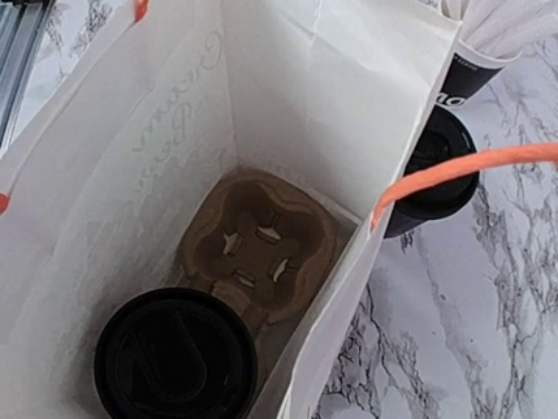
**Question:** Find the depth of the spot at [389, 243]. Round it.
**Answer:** 16 inches.

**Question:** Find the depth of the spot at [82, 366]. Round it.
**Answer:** 9 inches.

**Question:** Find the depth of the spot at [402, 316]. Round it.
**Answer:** 15 inches.

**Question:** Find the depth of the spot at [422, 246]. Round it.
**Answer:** 16 inches.

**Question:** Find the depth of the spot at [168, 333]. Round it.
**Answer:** 9 inches.

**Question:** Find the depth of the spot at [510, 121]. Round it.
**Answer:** 18 inches.

